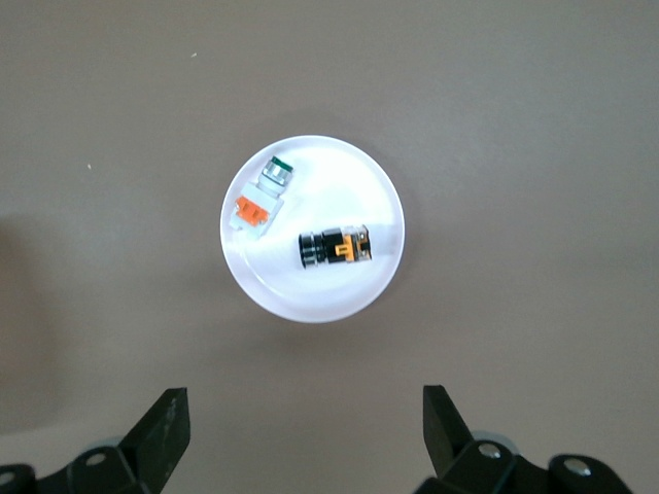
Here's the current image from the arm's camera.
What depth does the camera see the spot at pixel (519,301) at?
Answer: Around 15.5 inches
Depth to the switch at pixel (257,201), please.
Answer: Around 15.2 inches
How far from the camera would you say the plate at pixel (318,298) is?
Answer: Around 16.4 inches
